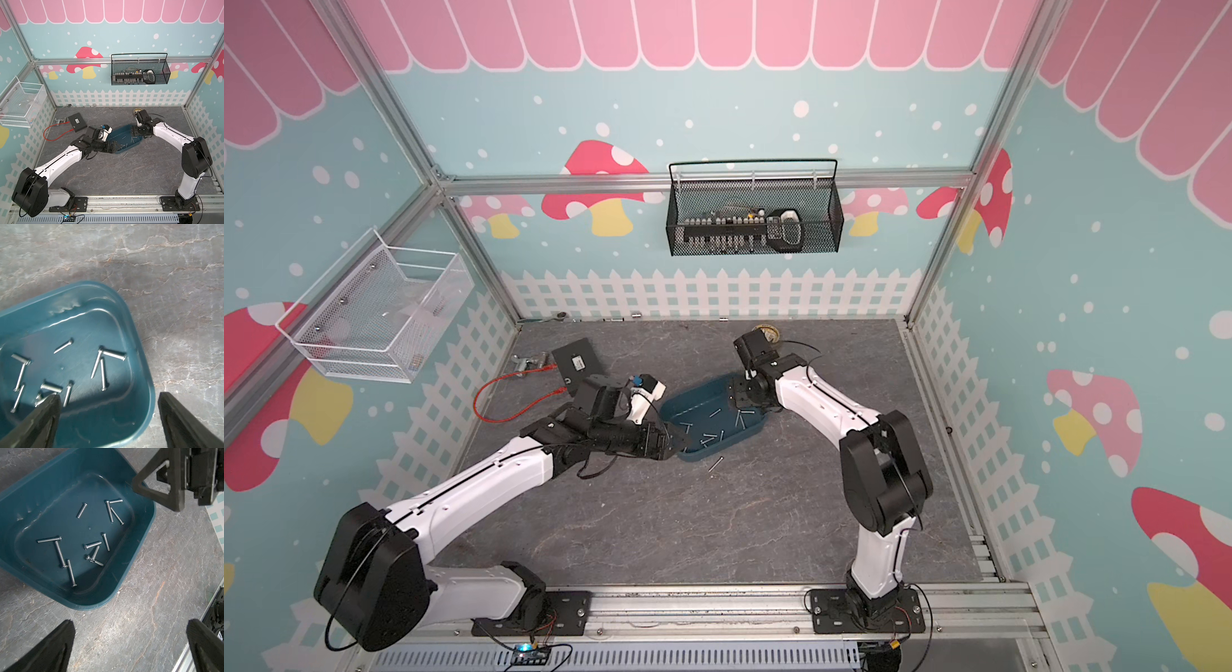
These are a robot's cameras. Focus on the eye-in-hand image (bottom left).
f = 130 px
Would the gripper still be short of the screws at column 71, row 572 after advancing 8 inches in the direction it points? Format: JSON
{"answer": false}
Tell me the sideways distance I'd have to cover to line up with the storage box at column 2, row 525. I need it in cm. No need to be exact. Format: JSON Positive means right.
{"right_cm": -14}
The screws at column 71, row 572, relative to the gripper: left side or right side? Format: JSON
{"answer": "left"}
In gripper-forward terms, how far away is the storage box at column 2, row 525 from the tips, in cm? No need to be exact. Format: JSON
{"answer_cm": 8}
